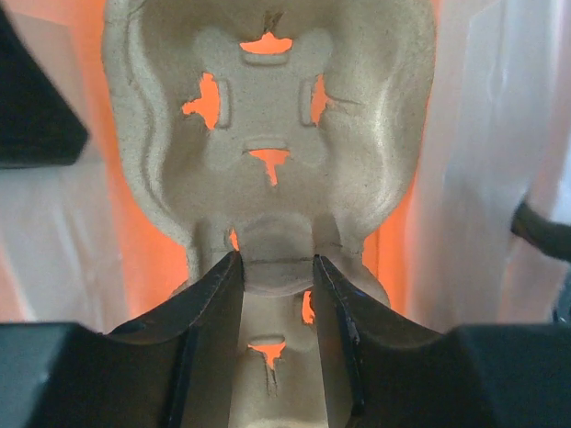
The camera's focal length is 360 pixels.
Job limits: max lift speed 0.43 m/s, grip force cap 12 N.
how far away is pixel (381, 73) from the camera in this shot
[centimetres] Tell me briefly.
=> Maybe 12.5 centimetres.
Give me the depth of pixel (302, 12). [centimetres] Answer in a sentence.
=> The depth is 12.8 centimetres.
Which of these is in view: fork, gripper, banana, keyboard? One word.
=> Gripper
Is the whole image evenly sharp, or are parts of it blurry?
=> Parts of it are blurry, especially toward the left and right edges.
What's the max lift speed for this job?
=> The max lift speed is 0.43 m/s.
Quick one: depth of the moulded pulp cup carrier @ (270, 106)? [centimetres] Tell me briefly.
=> Around 15.4 centimetres.
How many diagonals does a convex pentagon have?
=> A convex pentagon has five diagonals.
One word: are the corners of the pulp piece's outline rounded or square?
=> Rounded
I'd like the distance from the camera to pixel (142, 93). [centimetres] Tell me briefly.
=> 11.3 centimetres.
